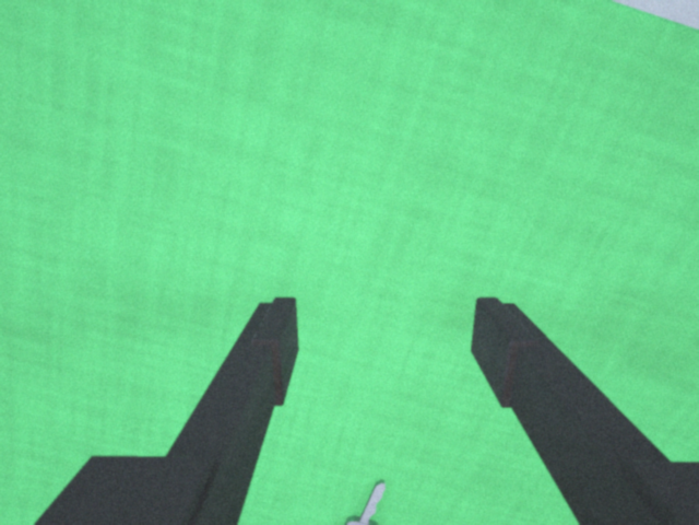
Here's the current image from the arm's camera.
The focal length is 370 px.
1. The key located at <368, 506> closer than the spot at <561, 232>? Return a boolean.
False
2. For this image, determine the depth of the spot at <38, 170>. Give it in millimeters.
159 mm.
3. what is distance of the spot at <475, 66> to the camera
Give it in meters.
0.143 m.
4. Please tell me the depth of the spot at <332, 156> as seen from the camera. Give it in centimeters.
15.5 cm.
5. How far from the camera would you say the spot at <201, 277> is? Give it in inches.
6.8 in.
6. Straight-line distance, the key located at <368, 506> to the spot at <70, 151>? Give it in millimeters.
236 mm.
